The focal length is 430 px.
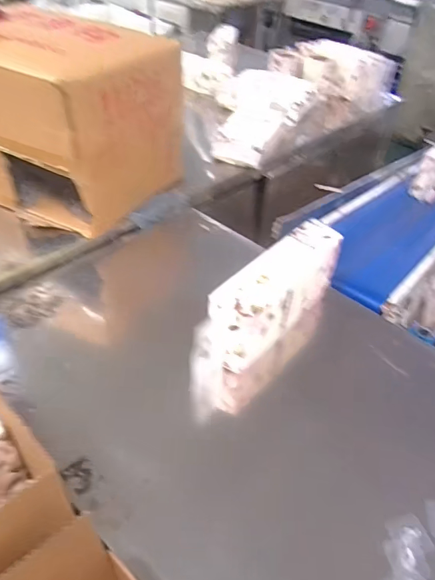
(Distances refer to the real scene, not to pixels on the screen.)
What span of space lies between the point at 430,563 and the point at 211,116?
173.9 cm

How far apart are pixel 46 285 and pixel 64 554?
64.5 centimetres

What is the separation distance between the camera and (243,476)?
0.775 meters

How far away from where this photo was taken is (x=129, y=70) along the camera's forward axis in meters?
0.976

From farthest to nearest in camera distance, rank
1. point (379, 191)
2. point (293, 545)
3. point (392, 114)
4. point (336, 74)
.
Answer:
point (392, 114), point (336, 74), point (379, 191), point (293, 545)

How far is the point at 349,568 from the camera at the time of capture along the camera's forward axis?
0.606 metres

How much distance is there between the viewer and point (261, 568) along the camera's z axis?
24.10 inches

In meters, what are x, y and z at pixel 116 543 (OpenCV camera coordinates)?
(-0.144, 0.365, 0.616)

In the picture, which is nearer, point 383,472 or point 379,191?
point 383,472

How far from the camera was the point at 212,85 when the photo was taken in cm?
182.2

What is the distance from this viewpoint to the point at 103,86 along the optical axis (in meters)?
0.923

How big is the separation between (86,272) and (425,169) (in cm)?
117.7

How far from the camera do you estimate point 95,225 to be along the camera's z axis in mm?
1071

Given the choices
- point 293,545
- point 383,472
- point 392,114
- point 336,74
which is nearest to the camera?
point 293,545

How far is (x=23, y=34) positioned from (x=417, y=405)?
1.148 m

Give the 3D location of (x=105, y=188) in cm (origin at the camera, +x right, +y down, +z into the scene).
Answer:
(-26.1, -23.8, 105.3)

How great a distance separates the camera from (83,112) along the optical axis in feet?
2.955

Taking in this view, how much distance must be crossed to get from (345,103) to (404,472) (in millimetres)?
1634

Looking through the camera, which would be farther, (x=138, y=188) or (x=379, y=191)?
(x=379, y=191)

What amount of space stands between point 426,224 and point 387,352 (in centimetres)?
68.5

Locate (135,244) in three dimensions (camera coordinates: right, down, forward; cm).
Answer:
(-22.5, -12.4, 122.1)

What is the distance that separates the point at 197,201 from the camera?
1.356 meters

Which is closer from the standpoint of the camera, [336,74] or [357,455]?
[357,455]
